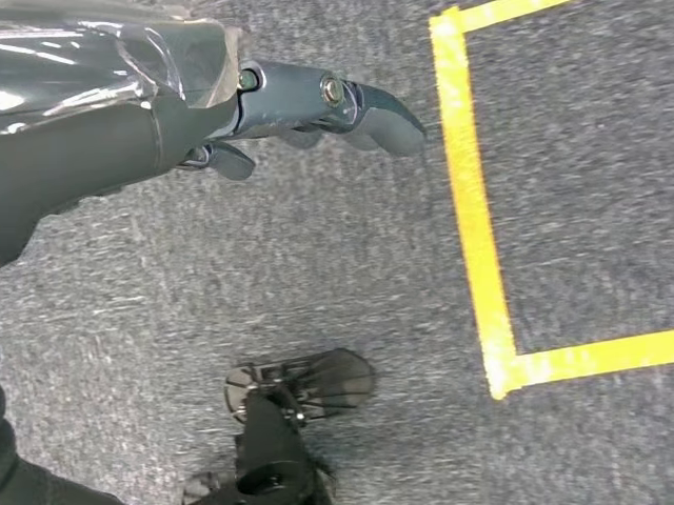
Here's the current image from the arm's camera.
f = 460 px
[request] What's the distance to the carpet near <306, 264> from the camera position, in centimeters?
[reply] 49.7 centimeters
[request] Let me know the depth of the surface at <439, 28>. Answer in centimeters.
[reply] 44.8 centimeters
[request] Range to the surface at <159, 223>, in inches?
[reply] 20.0 inches
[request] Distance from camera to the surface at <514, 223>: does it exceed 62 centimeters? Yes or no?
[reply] no
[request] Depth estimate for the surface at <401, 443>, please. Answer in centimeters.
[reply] 51.5 centimeters
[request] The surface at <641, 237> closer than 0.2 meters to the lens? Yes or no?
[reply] no
